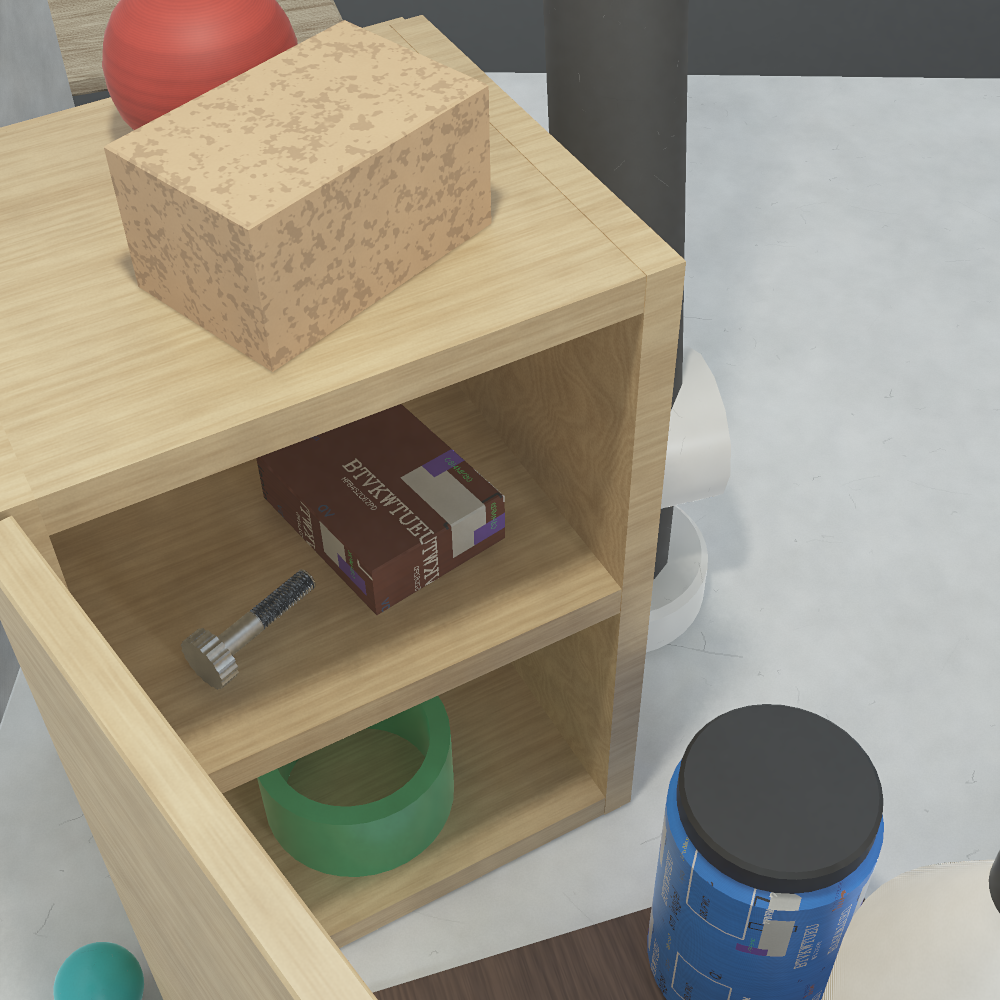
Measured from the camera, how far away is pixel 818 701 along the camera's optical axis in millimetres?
771

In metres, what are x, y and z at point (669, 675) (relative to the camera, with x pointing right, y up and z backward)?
(0.094, -0.098, -0.784)

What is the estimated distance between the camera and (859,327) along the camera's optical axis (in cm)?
98.9

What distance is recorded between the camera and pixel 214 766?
53.4cm

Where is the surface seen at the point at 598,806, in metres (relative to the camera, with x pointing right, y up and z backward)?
(0.050, -0.155, -0.712)

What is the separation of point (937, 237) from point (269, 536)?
65.5cm

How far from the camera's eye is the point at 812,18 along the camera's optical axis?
9.307ft

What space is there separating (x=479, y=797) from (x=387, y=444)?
203mm

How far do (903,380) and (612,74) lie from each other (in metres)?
0.433

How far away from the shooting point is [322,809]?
652 millimetres

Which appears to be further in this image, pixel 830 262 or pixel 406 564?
pixel 830 262

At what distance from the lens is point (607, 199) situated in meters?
0.503

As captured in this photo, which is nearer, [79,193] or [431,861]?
[79,193]

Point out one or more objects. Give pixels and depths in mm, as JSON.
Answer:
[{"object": "bolt", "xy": [222, 649], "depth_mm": 545}, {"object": "jar", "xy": [762, 856], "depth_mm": 538}]

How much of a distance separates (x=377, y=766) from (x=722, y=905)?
22.7cm

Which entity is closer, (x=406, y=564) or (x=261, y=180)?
(x=261, y=180)

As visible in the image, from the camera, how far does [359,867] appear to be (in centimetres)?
67.5

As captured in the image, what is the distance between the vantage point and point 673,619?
780 mm
